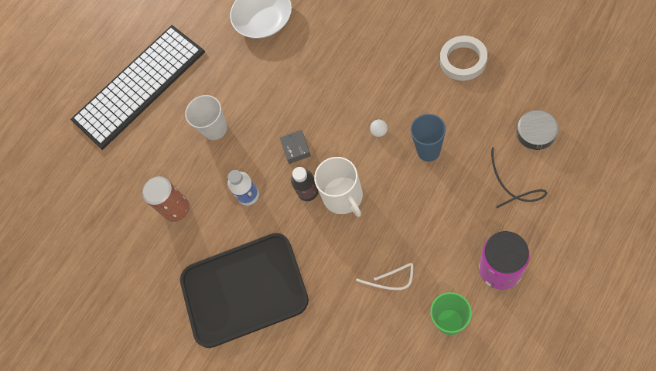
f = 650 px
What's the difference between how far the bowl located at x=260, y=17 is and how far the jar located at x=503, y=260 is from the camera?
1. 0.1 meters
2. 0.5 meters
3. 0.2 meters
4. 0.3 meters
2
Depth of the bottle located at x=304, y=184 from the viewer?
1. 1.4 meters
2. 0.8 meters
1
How far from the camera would you say the spot at pixel x=199, y=317 is?
1. 1.4 meters
2. 2.2 meters
1
